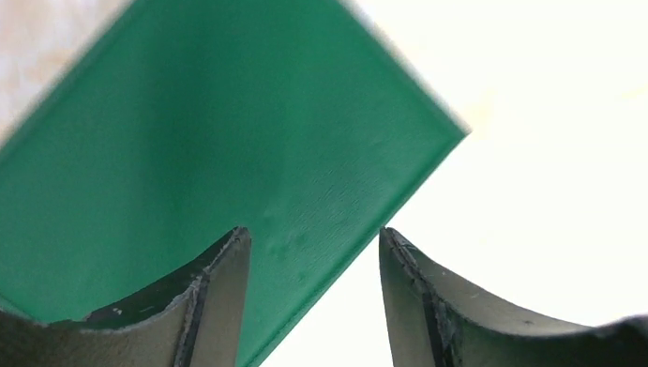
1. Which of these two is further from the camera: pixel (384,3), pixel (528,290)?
Pixel (528,290).
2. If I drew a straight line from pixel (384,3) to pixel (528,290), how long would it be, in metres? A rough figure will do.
Roughly 0.26 metres.
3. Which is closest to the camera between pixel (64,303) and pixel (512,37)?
Pixel (64,303).
